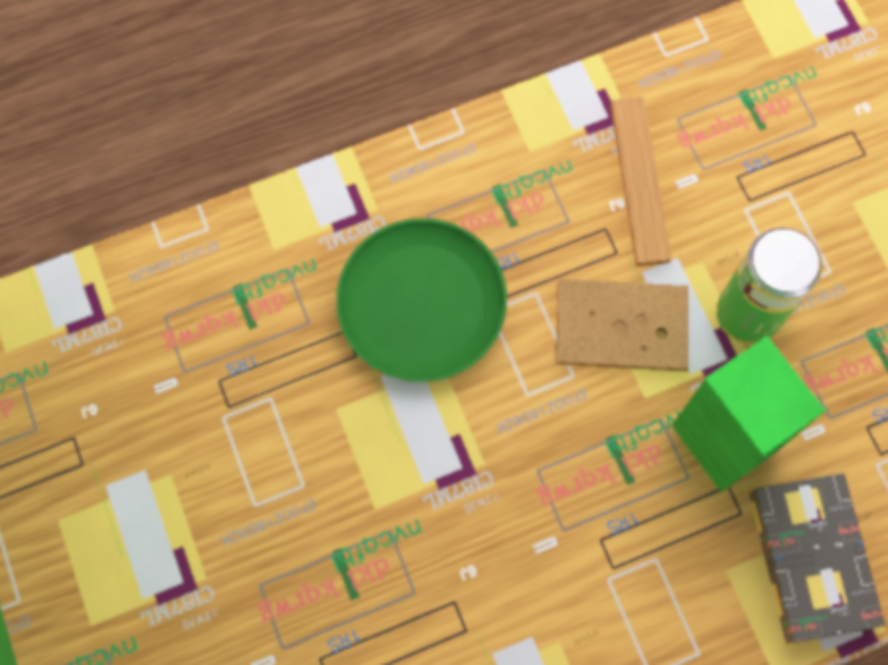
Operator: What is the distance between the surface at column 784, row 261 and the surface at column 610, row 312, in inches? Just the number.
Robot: 6.6
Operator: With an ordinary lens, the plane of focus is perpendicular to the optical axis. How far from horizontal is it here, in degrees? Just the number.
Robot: 16
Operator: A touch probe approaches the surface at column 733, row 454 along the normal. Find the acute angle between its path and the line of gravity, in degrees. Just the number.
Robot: 90
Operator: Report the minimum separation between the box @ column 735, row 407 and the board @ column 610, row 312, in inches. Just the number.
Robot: 1.1
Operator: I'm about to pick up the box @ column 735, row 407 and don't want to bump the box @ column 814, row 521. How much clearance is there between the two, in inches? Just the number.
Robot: 0.5
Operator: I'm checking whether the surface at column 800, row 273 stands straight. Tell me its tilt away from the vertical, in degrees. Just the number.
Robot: 89
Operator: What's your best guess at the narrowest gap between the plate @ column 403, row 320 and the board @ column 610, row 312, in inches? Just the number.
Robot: 1.6
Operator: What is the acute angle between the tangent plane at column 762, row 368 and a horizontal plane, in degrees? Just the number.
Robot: 0
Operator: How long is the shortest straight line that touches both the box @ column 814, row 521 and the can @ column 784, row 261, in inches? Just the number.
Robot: 4.5
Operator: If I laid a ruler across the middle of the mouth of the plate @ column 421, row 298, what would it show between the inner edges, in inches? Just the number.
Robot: 5.1
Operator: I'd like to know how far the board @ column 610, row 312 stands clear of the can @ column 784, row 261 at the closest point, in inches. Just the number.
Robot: 0.9
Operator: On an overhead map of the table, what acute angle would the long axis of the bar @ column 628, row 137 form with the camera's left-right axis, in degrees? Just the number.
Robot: 84
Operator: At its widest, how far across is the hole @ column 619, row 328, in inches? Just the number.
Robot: 0.5
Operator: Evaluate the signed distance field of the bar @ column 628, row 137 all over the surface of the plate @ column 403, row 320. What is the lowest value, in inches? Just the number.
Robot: 4.3
